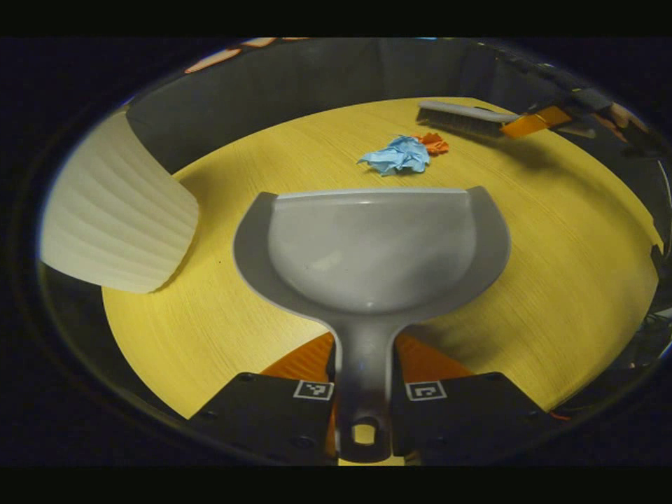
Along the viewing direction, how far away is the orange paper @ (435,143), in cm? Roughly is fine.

27 centimeters

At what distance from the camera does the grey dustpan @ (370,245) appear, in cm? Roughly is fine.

18 centimeters

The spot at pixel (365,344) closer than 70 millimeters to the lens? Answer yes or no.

no

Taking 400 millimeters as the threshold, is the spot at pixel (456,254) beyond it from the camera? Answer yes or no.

no

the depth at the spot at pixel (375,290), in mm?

165 millimeters

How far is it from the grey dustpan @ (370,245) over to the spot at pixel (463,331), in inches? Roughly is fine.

4 inches

